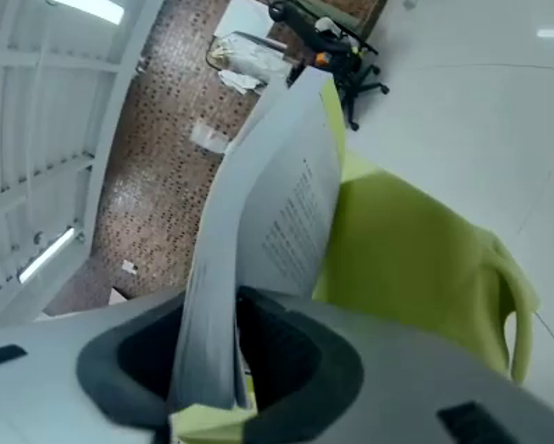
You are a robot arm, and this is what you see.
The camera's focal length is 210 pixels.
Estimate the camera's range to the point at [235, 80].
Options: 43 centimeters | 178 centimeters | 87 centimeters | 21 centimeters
178 centimeters
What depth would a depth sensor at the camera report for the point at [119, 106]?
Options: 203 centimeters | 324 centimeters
203 centimeters
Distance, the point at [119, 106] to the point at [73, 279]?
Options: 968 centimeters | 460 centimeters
460 centimeters
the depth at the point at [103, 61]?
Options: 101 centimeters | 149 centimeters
149 centimeters
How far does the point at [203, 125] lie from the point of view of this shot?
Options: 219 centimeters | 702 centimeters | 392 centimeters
219 centimeters
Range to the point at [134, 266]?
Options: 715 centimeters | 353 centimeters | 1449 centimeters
353 centimeters
